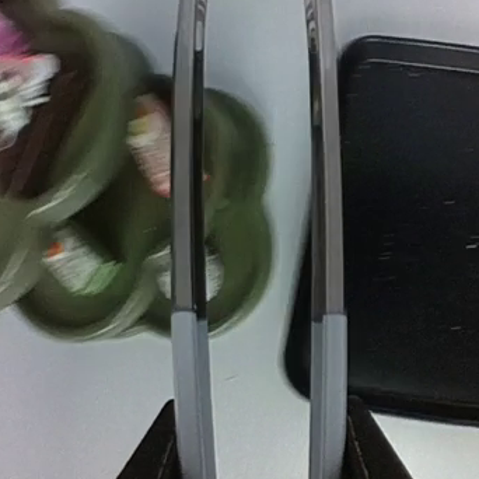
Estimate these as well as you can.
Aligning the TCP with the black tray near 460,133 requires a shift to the right.
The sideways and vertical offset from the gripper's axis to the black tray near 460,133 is 186 mm right and 67 mm down.
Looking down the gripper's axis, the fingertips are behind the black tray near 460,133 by 340 mm.
